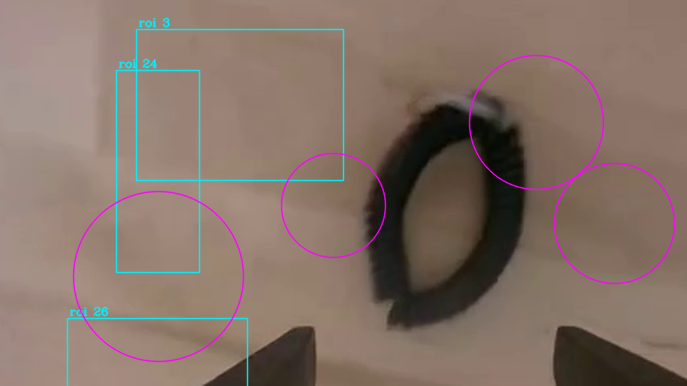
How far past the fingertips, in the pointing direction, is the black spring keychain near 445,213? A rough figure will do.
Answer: 0.05 m.
